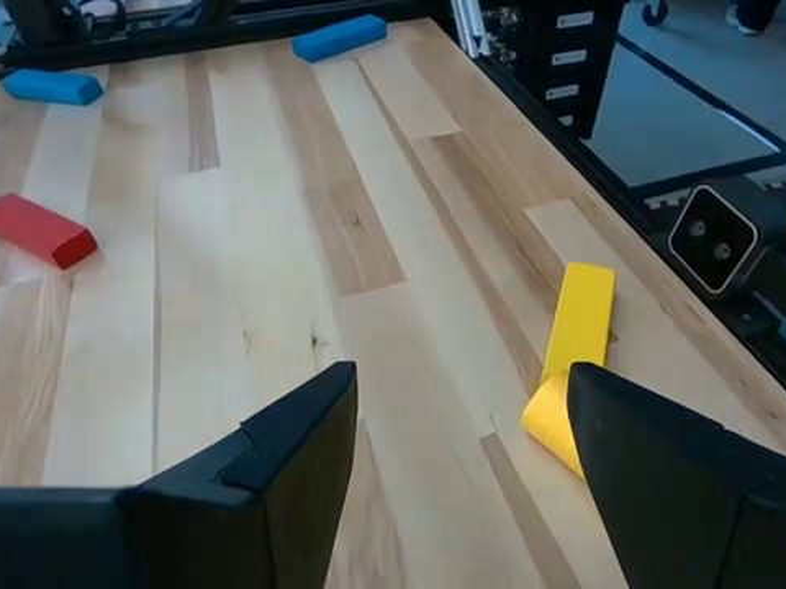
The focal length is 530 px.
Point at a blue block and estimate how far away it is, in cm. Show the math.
Pixel: (45, 87)
Edge pixels: (3, 83), (101, 91)
Size in pixels = √((101 − 3)² + (91 − 83)²) = 98 px
Actual size ≈ 8.2 cm
Depth = focal length × actual size / size in pixels = 530 × 8.2 / 98 = 44.3 cm
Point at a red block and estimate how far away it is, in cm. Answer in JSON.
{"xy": [15, 220], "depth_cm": 31.1}
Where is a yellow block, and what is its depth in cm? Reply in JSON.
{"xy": [577, 337], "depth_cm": 24.1}
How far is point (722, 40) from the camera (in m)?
2.36
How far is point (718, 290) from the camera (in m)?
0.26
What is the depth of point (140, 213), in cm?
33.5
